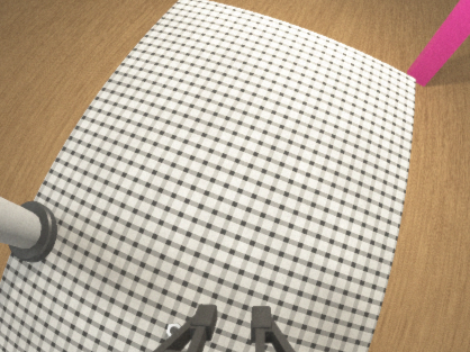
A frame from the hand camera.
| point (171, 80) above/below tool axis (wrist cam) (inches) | 8.6 up |
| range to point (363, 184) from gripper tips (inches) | 14.7 |
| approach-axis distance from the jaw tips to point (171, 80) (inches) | 14.3 |
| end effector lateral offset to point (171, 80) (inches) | 5.5 left |
